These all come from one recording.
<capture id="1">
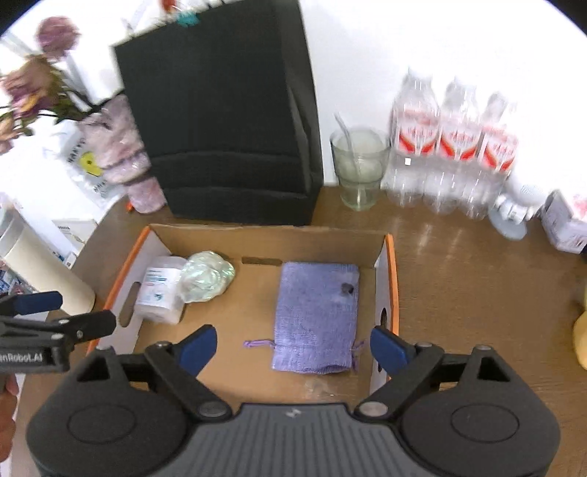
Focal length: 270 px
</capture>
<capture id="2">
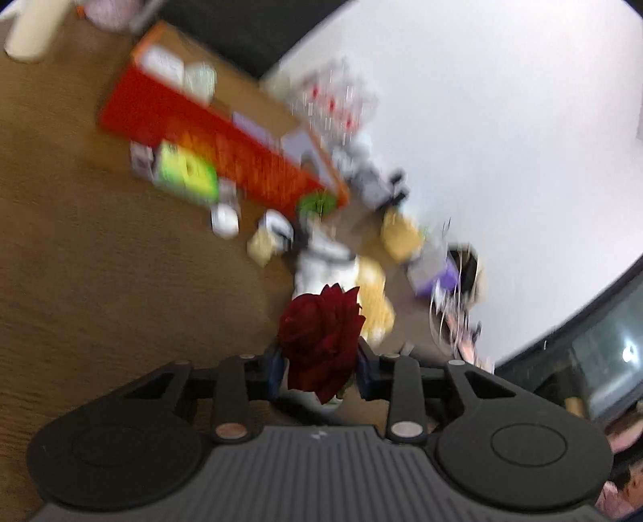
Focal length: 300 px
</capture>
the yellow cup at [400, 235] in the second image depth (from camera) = 70.9 cm.
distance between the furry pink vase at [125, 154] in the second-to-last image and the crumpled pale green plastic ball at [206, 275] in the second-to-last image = 27.0 cm.
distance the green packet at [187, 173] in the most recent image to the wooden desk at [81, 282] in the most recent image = 14.4 cm.
